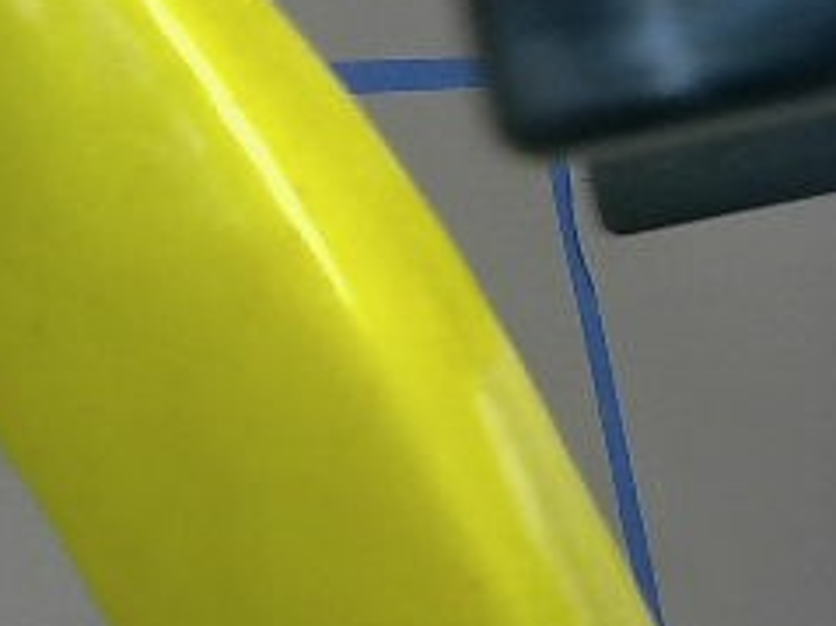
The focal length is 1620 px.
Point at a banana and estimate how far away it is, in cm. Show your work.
Location: (138, 215)
Opposite edges: (2, 436), (418, 198)
Size in the image = sqrt((418 - 2)^2 + (436 - 198)^2) = 479 px
Actual size ≈ 3.4 cm
Depth = focal length * actual size / size in the image = 1620 * 3.4 / 479 = 11.5 cm
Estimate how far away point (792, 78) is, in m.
0.11
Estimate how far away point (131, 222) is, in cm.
10.9
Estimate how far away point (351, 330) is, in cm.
10.8
